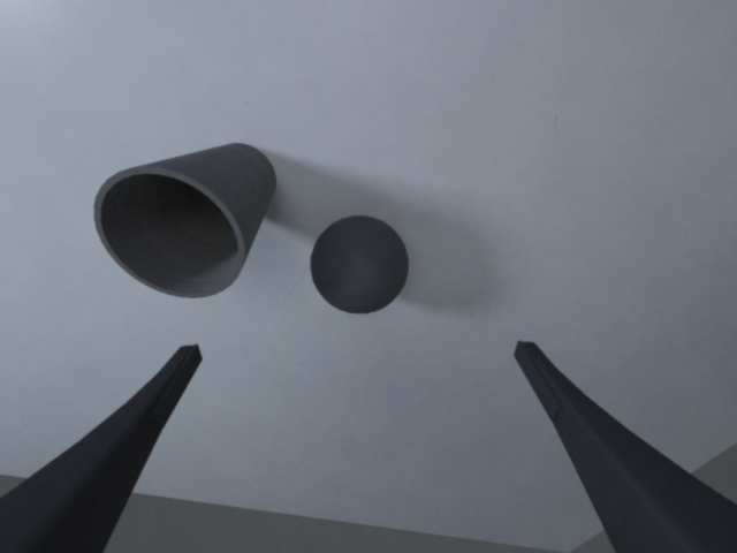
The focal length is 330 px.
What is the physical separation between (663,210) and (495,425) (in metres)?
0.292

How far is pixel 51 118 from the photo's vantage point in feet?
0.762

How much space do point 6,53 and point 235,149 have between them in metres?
0.157

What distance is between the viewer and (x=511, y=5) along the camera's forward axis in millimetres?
196

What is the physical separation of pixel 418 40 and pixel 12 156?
30.3 centimetres

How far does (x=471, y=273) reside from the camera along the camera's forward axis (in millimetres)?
296

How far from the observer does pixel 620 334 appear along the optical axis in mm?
332

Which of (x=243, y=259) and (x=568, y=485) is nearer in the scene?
(x=243, y=259)

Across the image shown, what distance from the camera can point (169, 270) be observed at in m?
0.188

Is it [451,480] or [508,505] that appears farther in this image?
[508,505]

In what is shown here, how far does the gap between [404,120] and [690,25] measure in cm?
17.6

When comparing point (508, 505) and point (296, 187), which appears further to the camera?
point (508, 505)

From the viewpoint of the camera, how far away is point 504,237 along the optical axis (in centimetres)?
27.6

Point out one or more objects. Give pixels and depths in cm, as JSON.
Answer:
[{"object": "cup", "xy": [185, 221], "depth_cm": 21.5}, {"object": "ball", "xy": [359, 264], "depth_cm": 21.3}]

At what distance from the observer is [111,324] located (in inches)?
13.14

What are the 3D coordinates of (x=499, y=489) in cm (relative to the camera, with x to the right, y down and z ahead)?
(19.6, 31.8, 49.9)

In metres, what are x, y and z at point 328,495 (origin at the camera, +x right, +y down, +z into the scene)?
(-0.062, 0.341, 0.517)

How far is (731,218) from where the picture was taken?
0.868 feet
